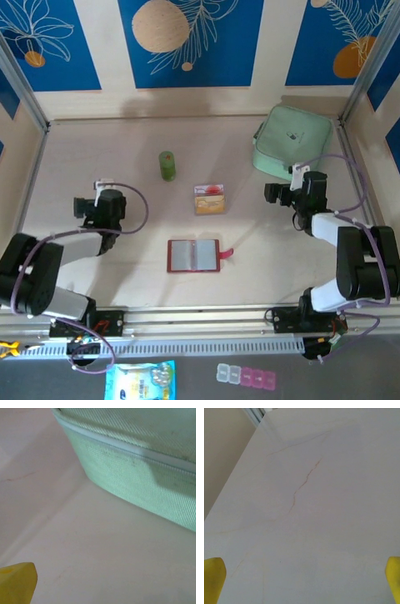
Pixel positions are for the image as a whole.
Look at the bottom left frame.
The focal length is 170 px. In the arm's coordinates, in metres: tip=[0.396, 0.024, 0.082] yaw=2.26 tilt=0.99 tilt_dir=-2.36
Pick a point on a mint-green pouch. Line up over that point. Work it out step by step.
Mint-green pouch: at (165, 492)
Going straight down, the gripper lands at: (132, 586)
Offset right in the picture ≈ 0.033 m
Offset up in the picture ≈ 0.065 m
Picture right, in the arm's axes = (cos(yaw), sin(yaw)) = (cos(2.26), sin(2.26)) = (-0.636, 0.772)
Picture up, in the arm's axes = (-sin(yaw), cos(yaw)) = (-0.772, -0.636)
Move = offset right * picture right + offset up * picture up = 0.033 * (-0.636, 0.772) + 0.065 * (-0.772, -0.636) = (-0.071, -0.016) m
Goal = tip + move = (0.396, 0.024) + (-0.071, -0.016) = (0.325, 0.008) m
Distance to move = sqrt((-0.071)^2 + (-0.016)^2) = 0.073 m
Lined up already (within 0.02 m)? 0.073 >= 0.02, so no
